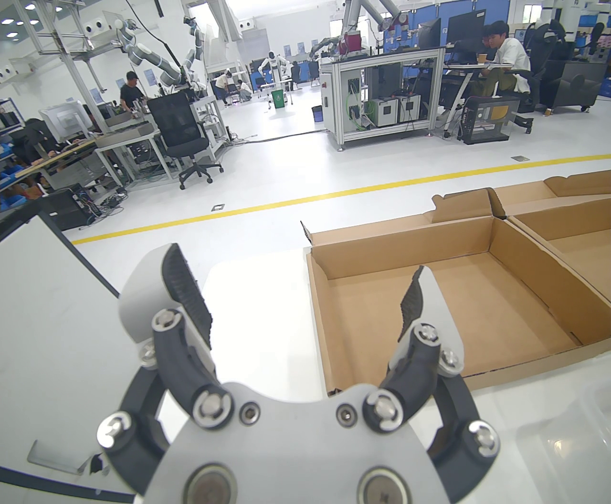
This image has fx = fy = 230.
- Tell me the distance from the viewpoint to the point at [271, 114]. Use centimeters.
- 495.1 centimeters
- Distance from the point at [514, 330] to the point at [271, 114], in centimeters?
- 572.8 centimeters
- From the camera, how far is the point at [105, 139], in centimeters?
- 290.5 centimeters
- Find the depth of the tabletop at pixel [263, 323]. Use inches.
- 14.7 inches
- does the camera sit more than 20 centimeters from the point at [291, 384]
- yes
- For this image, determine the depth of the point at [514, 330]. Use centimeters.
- 27.6 centimeters
